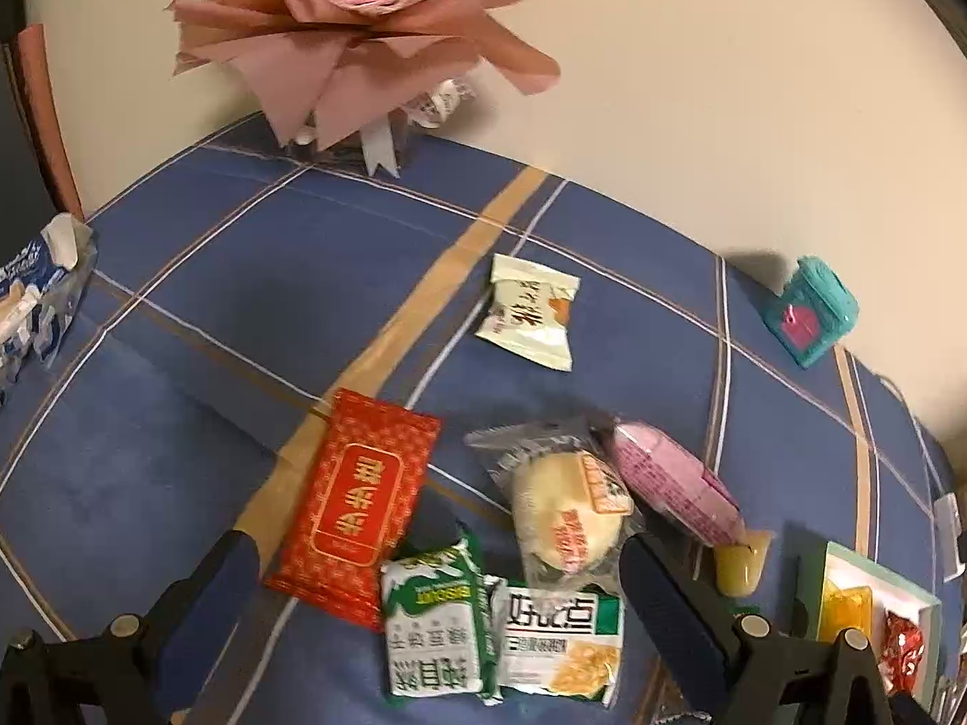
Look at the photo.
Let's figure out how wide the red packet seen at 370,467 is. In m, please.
0.051
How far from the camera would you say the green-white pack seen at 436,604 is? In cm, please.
15.8
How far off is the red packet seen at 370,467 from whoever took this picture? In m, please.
0.211
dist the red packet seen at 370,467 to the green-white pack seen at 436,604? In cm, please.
7.9
